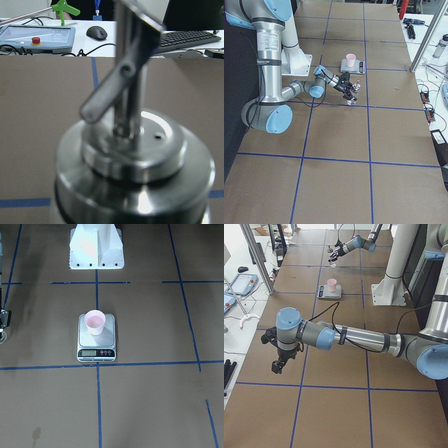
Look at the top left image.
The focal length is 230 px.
* **pixel (147, 43) camera range (cm):** 12.0
* **pixel (11, 203) camera range (cm):** 25.2
* **the collar at (135, 166) camera range (cm):** 13.0
